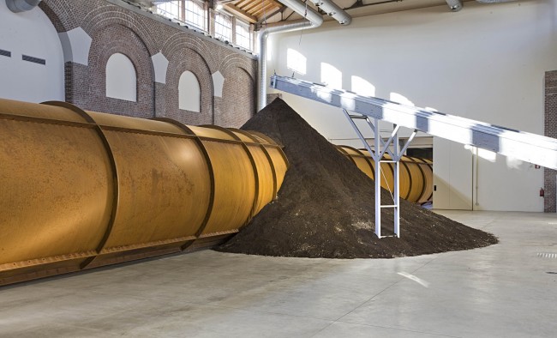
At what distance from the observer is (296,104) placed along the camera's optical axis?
88.3 ft

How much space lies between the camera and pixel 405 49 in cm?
2395

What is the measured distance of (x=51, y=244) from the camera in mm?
6910

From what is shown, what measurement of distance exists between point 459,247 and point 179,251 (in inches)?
223

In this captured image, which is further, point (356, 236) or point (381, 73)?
point (381, 73)

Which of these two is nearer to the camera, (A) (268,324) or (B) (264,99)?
(A) (268,324)

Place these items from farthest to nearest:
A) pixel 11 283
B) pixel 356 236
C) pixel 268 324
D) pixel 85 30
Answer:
pixel 85 30 > pixel 356 236 > pixel 11 283 > pixel 268 324

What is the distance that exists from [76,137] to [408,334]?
212 inches

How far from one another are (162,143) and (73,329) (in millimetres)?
4647

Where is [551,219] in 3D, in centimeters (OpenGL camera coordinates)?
(948, -174, -1755)

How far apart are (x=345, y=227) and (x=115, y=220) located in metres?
4.58

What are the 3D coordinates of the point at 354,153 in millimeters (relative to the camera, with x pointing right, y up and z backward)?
(2771, 548, -18453)

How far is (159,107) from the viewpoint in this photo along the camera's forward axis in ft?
70.3

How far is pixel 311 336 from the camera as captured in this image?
4.61m

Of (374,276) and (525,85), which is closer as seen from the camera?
(374,276)

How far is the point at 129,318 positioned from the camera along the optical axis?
5.25 m

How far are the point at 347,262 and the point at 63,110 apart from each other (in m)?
5.26

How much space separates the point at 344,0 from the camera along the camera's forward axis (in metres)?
25.7

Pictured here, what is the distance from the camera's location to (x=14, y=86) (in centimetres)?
1571

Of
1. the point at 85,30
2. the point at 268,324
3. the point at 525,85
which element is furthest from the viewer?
the point at 525,85

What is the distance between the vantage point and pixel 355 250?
30.7ft

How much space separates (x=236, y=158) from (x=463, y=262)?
196 inches

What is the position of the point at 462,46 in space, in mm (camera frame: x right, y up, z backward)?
(8268, 5493, -22719)
